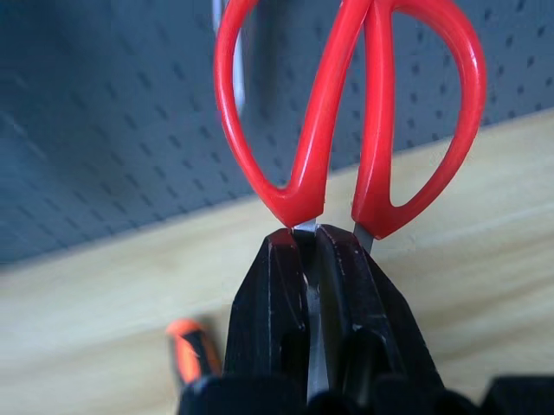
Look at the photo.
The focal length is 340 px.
distance from camera to pixel x=222, y=260 in inches? No need to be exact.
Answer: 11
From the camera's point of view, is the screwdriver @ x=195, y=351 or pixel x=94, y=174 farther away?
Answer: pixel x=94, y=174
I need the actual distance from pixel x=129, y=360 to the screwdriver @ x=195, y=351, not the on-screen one. (Unit: inches) No need to be exact.
Answer: 3
Who is nearer to the camera, pixel x=474, y=198 or pixel x=180, y=367?
Answer: pixel x=180, y=367
